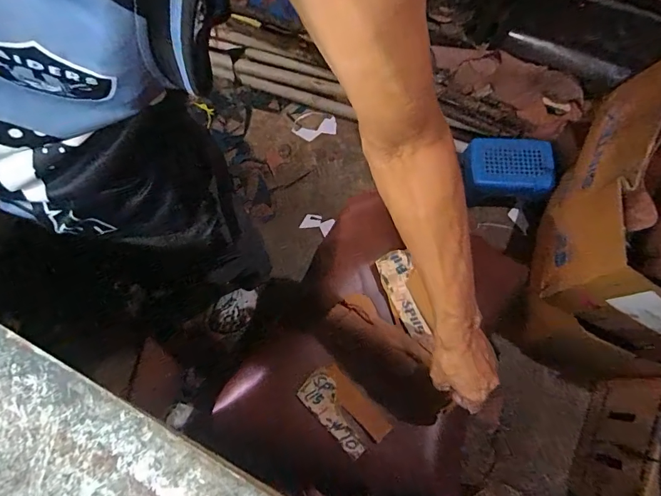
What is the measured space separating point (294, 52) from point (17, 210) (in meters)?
1.128

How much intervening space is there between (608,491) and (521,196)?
83.1 cm

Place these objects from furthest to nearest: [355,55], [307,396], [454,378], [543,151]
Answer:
1. [543,151]
2. [307,396]
3. [454,378]
4. [355,55]

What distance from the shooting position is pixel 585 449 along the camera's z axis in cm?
105.5

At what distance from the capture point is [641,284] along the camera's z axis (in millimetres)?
801

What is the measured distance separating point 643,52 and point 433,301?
1.136 m

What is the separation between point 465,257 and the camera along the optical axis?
1.315ft

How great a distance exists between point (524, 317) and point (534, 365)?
0.483ft

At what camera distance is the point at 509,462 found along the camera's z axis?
1.163 m

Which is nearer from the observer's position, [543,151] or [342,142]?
[543,151]

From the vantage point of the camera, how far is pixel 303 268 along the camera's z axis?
1297 millimetres

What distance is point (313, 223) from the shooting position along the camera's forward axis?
1.333 meters

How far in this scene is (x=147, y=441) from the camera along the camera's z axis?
0.331 metres

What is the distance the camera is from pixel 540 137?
4.337 feet

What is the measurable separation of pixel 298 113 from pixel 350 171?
28.9 centimetres

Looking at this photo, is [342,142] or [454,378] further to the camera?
[342,142]

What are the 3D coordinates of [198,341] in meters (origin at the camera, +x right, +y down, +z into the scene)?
(-0.370, 0.261, 1.128)

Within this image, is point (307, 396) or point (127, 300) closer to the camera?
point (307, 396)

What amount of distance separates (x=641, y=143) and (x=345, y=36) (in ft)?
3.119

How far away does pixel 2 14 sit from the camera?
0.171m

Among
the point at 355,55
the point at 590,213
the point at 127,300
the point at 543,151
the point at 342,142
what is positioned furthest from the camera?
the point at 342,142

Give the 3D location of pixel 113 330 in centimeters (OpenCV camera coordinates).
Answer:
(-55.7, 21.3, 103.7)

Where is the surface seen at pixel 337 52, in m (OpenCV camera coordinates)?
(0.004, -0.111, 0.230)
